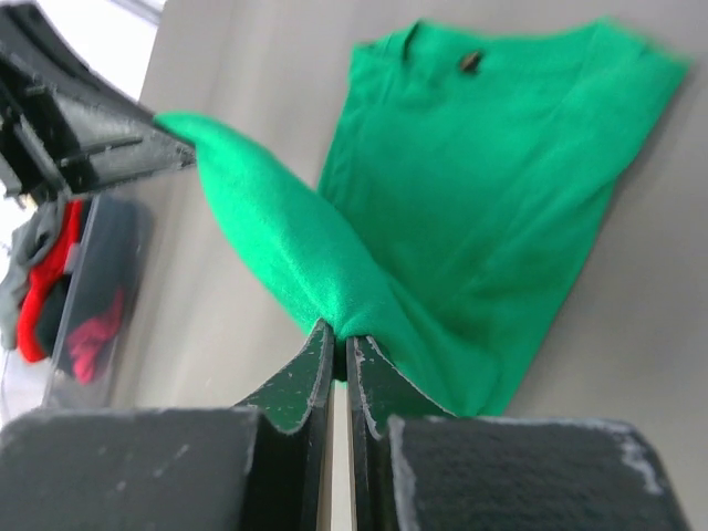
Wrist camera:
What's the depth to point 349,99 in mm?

About 352 mm.

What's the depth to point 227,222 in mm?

About 198 mm.

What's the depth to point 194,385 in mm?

About 470 mm.

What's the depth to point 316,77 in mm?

About 406 mm.

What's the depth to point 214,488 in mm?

About 30 mm.

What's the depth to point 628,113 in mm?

About 211 mm.

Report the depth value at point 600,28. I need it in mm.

About 230 mm.

